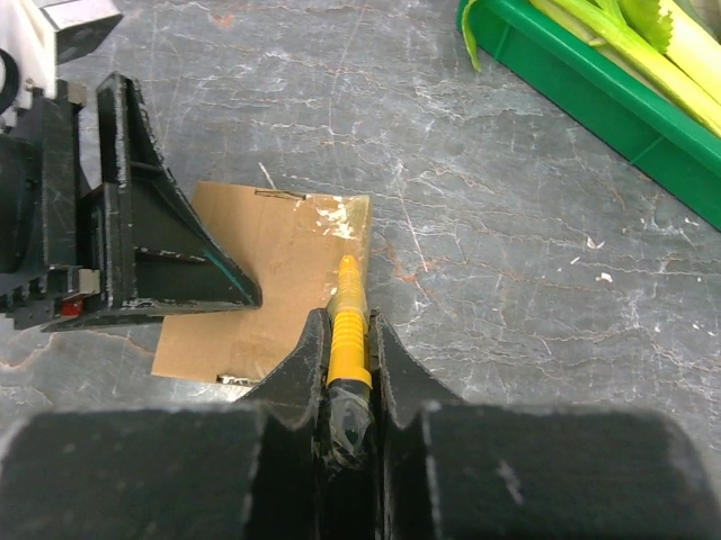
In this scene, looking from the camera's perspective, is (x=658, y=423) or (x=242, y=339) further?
(x=242, y=339)

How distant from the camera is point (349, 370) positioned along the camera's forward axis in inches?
3.82

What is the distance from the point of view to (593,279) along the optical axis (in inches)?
11.72

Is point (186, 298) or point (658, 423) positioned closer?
point (658, 423)

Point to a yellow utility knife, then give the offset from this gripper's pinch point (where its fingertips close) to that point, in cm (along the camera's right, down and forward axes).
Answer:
(350, 316), offset (0.0, -0.5, -2.2)

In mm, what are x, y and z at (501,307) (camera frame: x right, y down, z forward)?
(96, 25, 294)

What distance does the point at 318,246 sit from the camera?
0.242 metres

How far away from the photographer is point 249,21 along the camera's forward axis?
35.3 centimetres

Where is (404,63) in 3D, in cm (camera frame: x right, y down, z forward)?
(3.6, -16.2, 34.1)

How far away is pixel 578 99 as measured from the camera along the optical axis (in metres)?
0.305

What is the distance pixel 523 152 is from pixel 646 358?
0.163m

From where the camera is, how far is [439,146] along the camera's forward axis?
0.323m

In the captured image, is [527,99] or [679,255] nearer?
[679,255]

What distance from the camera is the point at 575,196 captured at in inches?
12.31

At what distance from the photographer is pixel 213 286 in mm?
215

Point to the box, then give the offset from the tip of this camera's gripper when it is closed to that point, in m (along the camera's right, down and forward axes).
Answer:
(272, 282), offset (-0.044, -0.012, 0.088)

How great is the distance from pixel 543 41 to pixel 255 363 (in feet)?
0.868

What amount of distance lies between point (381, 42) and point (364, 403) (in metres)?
0.332

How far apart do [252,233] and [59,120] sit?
102mm
